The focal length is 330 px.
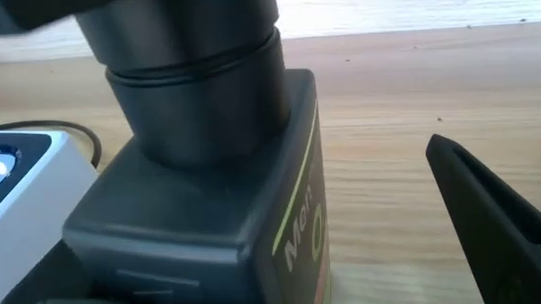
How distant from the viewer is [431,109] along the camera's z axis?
24.1cm

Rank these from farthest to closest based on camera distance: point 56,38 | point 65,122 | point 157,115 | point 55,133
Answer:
point 56,38 > point 65,122 > point 55,133 > point 157,115

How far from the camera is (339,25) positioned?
0.380 meters

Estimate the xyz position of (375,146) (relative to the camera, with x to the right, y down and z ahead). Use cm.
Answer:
(7.1, -0.4, 22.0)

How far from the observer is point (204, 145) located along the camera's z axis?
65 mm

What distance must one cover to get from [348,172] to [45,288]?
0.556ft

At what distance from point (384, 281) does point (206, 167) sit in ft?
0.391

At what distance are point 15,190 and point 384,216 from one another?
0.169m

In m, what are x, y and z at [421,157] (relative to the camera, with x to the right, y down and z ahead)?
(0.096, 0.003, 0.205)

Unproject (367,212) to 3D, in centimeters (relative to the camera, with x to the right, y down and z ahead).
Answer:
(5.4, 3.3, 17.9)

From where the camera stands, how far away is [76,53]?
47.9 centimetres

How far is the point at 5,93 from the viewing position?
16.48 inches

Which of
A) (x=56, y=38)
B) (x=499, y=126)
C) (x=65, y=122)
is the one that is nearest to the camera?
(x=499, y=126)

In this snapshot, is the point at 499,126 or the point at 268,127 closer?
the point at 268,127

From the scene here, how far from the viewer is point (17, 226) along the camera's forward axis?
0.420 feet

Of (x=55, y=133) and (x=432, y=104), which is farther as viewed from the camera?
(x=432, y=104)

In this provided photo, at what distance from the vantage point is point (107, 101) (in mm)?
349

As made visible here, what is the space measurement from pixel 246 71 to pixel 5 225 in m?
0.120

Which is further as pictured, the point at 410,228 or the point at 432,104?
the point at 432,104

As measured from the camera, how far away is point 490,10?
1.105 feet

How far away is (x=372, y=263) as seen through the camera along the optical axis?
15.6cm

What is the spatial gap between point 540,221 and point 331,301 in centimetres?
9.4
